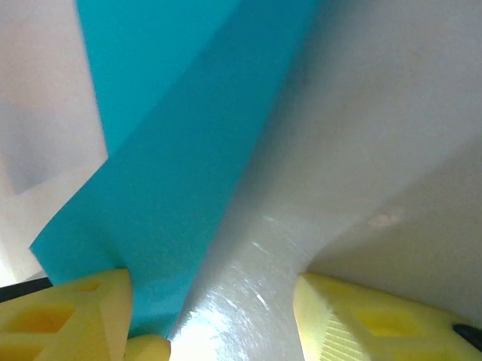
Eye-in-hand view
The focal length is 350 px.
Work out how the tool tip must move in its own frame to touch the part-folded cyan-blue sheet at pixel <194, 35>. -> Left: 0.5 centimeters, up: 6.3 centimeters and forward: 1.5 centimeters
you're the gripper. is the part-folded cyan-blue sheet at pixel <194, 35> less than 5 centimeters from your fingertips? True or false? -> False
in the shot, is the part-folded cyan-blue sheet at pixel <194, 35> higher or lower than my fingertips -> Higher
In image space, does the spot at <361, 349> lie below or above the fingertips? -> Below
